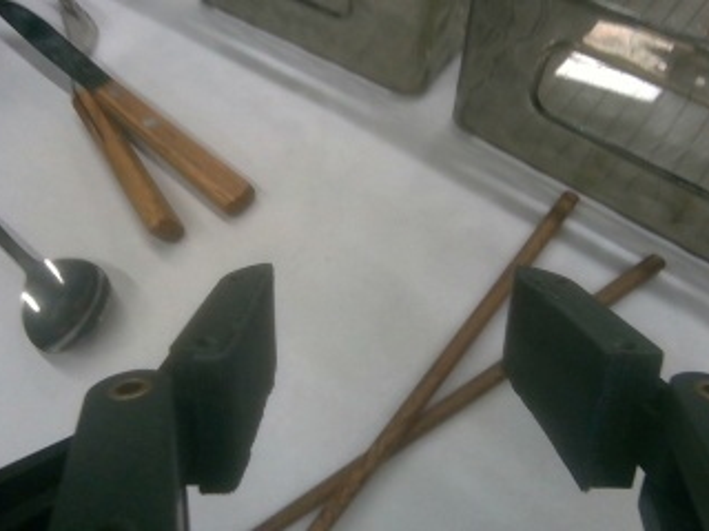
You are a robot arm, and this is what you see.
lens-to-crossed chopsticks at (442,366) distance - 17.0 centimeters
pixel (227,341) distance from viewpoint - 7.2 centimeters
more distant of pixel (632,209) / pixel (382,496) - pixel (632,209)
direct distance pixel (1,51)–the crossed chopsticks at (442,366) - 29.4 centimeters
